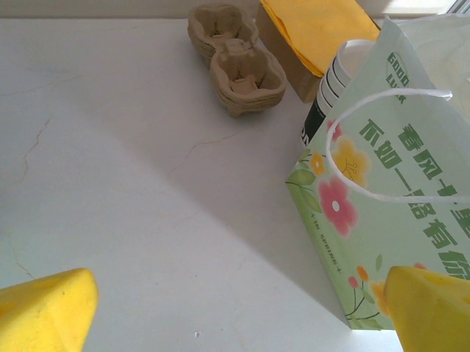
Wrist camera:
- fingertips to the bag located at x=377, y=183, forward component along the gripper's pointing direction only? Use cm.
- 15.4 cm ahead.
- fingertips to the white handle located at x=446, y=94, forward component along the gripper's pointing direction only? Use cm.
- 11.2 cm ahead.
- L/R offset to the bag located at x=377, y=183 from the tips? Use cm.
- Estimate: 12.1 cm right.
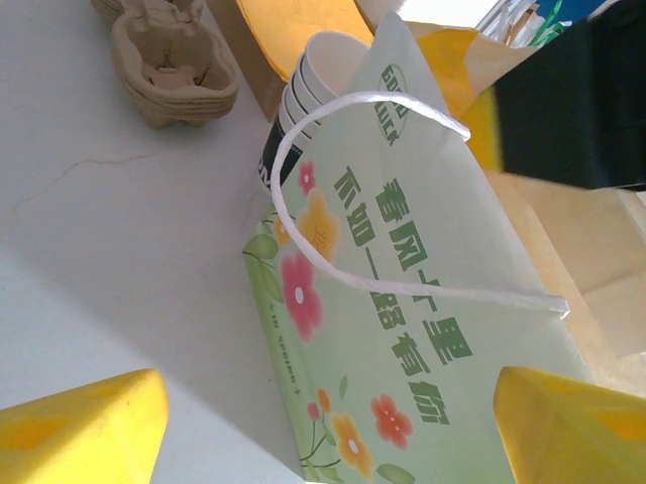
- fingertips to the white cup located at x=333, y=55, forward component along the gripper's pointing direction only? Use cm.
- 28.4 cm ahead.
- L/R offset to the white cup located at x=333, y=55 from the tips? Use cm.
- Estimate: 0.4 cm right.
